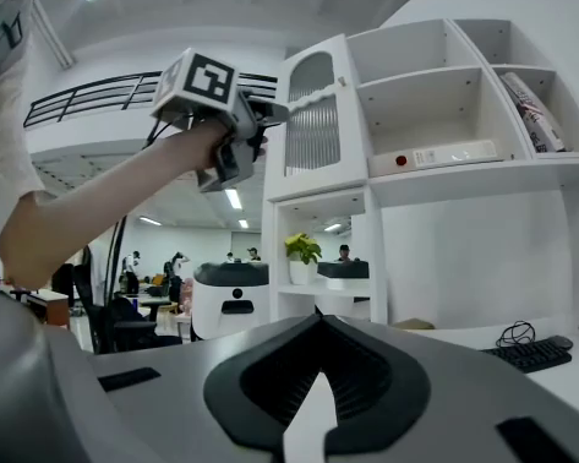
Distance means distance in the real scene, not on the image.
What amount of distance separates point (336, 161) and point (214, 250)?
193.99 inches

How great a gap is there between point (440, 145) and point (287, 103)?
566mm

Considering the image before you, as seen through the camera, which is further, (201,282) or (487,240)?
(201,282)

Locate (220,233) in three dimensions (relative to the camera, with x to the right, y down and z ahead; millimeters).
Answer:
(-1853, 53, 4987)

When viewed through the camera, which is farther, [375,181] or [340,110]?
[340,110]

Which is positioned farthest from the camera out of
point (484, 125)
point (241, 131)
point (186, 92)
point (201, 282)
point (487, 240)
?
point (201, 282)

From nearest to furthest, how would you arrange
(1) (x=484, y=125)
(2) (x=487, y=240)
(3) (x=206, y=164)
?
(3) (x=206, y=164)
(1) (x=484, y=125)
(2) (x=487, y=240)

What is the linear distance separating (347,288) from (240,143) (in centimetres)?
38.3

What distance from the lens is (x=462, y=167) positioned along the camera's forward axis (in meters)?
0.275

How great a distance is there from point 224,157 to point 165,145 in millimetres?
77

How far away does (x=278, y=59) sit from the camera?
2.596 m

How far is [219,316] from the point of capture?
907 millimetres

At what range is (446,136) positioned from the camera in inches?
18.26

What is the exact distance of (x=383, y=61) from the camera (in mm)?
533

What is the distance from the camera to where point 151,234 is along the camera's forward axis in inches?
181.36

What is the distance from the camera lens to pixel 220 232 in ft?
16.384

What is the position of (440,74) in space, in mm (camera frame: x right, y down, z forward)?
(399, -447, 310)

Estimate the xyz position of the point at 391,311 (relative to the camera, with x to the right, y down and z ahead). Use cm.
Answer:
(72.1, 59.8, 115.9)

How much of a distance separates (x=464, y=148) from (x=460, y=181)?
0.278ft

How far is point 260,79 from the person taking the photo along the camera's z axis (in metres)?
2.282

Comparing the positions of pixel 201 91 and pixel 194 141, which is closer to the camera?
pixel 201 91

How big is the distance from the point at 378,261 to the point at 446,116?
1.943 feet

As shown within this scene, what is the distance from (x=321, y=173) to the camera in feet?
1.478
